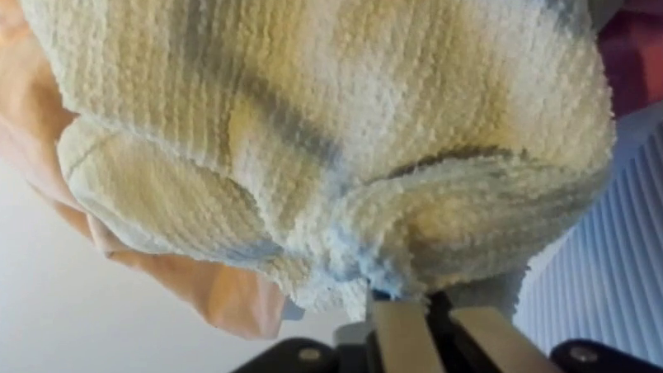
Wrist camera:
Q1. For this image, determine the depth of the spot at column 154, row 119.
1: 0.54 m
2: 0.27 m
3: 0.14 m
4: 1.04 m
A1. 3: 0.14 m

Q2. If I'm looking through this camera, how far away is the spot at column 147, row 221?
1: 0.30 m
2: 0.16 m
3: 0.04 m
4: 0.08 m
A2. 2: 0.16 m

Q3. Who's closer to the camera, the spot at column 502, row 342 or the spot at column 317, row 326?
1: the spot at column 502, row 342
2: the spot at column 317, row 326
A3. 1: the spot at column 502, row 342

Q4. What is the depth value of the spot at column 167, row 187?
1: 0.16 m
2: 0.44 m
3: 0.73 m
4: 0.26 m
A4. 1: 0.16 m

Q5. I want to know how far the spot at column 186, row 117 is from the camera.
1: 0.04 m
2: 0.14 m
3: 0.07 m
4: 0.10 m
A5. 2: 0.14 m

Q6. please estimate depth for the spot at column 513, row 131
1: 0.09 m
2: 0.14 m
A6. 2: 0.14 m

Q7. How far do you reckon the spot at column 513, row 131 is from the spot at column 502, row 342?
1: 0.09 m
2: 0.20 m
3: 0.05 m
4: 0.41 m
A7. 3: 0.05 m

